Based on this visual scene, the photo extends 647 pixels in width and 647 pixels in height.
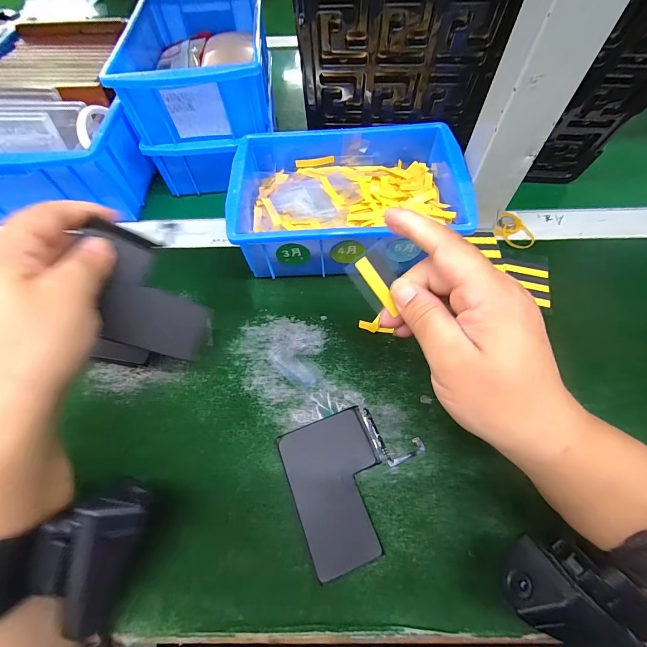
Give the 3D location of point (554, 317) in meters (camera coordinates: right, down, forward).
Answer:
(0.199, -0.005, 0.276)

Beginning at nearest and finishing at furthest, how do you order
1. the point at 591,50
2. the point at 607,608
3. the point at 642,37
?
1. the point at 607,608
2. the point at 591,50
3. the point at 642,37

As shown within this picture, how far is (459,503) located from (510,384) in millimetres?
118

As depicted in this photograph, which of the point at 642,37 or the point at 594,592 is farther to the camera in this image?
the point at 642,37

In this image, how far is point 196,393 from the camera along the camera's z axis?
25.3 cm

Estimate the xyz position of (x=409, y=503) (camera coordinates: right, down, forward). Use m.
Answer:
(0.057, 0.118, 0.212)

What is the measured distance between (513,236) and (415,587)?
30.8 cm

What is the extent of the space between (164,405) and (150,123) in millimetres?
256

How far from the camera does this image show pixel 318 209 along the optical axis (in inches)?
11.51

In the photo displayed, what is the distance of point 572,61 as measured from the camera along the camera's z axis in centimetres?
19.3

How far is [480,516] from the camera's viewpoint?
8.15 inches

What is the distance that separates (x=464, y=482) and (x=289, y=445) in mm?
121

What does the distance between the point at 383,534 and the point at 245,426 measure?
0.118 m

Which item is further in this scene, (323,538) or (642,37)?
(642,37)

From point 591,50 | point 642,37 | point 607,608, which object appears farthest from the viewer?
point 642,37

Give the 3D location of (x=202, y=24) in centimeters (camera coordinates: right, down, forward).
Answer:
(-14.3, -35.3, 38.0)

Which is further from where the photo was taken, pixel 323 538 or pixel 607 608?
pixel 323 538

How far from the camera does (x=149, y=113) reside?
0.291 meters

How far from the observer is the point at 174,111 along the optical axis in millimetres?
291

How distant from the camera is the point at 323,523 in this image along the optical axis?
0.205 m

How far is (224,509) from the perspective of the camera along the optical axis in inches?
8.43

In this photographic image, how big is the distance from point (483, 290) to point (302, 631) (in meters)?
0.210

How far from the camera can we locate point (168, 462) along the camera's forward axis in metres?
0.227
